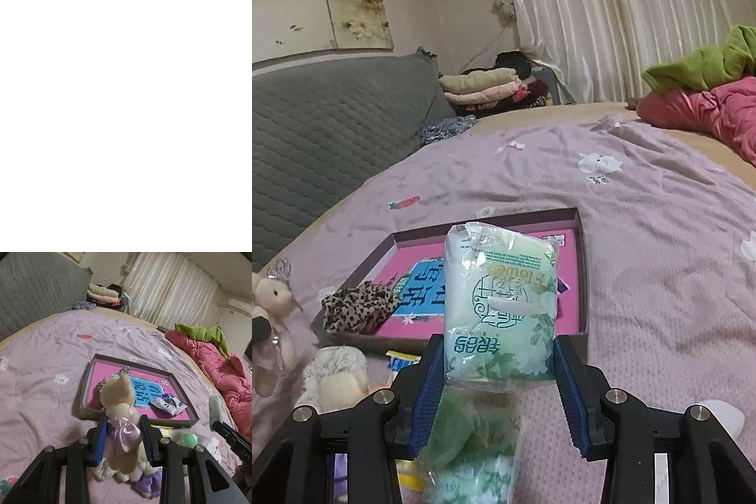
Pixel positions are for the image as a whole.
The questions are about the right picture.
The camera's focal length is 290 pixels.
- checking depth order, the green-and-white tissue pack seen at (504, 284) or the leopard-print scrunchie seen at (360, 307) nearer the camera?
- The nearer to the camera, of the green-and-white tissue pack seen at (504, 284) and the leopard-print scrunchie seen at (360, 307), is the green-and-white tissue pack.
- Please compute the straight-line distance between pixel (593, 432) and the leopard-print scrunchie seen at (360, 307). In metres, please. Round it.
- Straight-line distance, pixel (593, 432) to the leopard-print scrunchie seen at (360, 307): 0.27 m.
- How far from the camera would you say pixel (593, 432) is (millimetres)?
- Relative to the camera, pixel (593, 432) sits at a depth of 62 mm.
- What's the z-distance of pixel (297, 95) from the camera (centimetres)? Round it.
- Measured from the camera, pixel (297, 95) is 68 cm away.
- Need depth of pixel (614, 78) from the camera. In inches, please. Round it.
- Looking through the camera, pixel (614, 78) is about 87 in away.
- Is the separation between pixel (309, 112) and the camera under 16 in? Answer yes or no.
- No
